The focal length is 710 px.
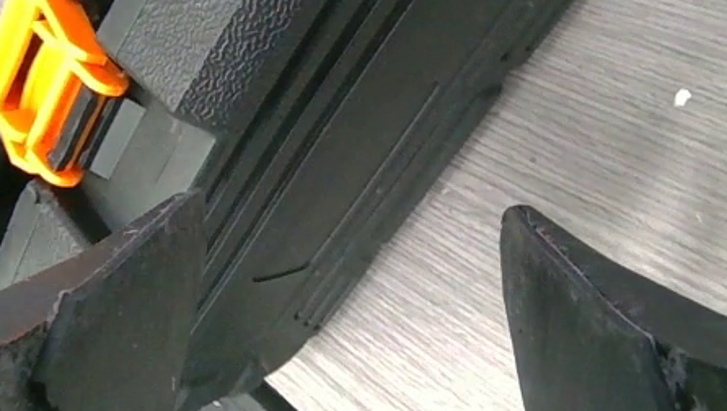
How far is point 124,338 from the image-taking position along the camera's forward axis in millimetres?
104

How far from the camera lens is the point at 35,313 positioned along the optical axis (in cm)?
8.7

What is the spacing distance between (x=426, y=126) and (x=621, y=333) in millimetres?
139

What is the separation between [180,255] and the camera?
134mm

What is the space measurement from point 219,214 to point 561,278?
92 mm

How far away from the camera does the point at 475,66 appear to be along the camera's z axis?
210 mm

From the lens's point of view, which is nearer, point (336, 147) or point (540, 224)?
point (540, 224)

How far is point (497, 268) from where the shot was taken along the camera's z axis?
26.2cm

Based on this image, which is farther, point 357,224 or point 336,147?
point 357,224

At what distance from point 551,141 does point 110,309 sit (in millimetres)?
182

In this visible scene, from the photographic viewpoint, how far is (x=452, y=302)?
0.27 meters

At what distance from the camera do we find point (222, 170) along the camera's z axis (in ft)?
0.52

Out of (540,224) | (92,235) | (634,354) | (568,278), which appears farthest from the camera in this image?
(92,235)

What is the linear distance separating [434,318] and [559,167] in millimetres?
79

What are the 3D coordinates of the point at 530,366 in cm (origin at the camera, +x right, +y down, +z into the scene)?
(2.9, 2.8, 12.6)

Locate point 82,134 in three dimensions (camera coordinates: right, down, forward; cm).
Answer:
(-6.4, -1.6, 16.0)

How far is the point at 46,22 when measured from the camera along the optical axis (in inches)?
6.24
